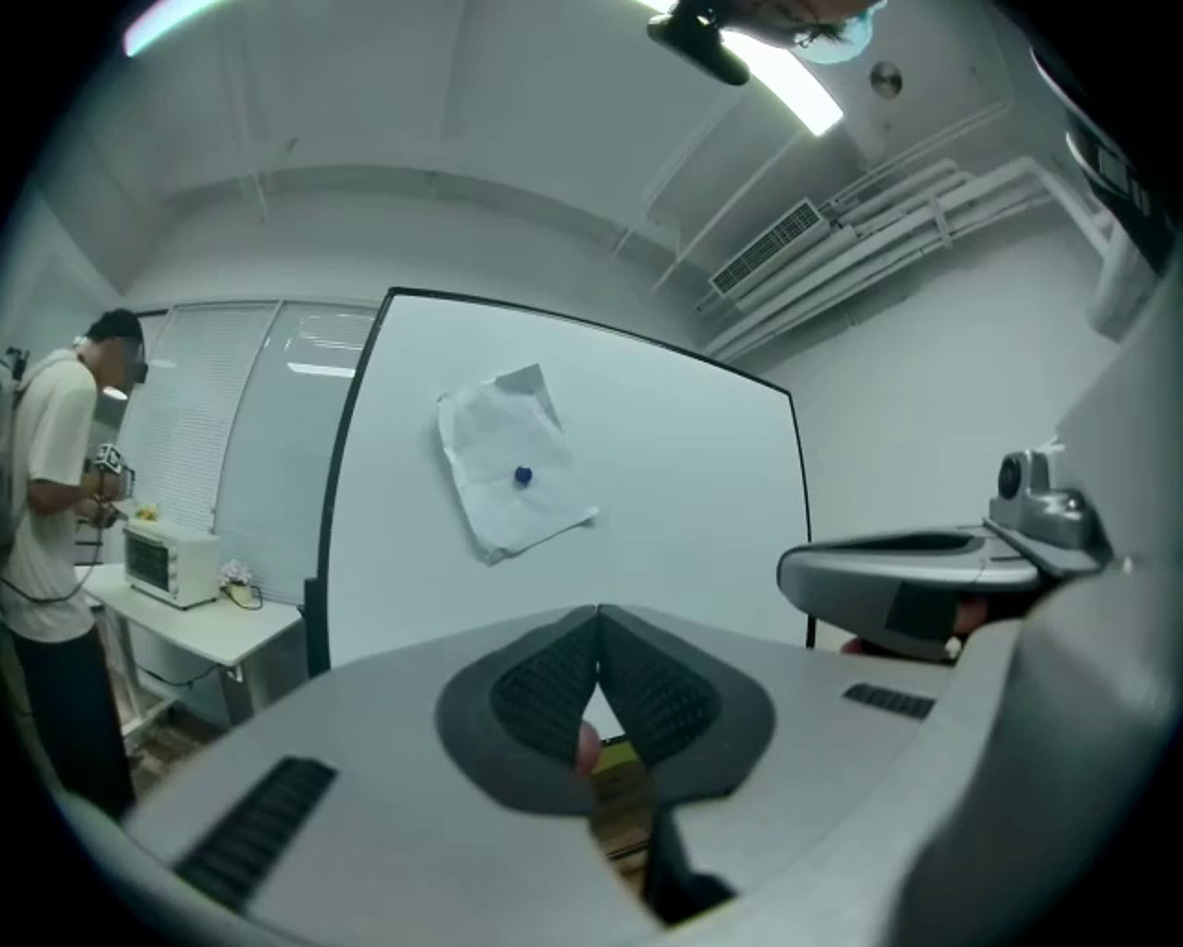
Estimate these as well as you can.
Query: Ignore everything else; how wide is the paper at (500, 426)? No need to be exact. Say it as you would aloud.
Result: Twenty centimetres.
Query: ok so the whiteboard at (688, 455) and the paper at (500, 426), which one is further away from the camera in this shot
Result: The whiteboard.
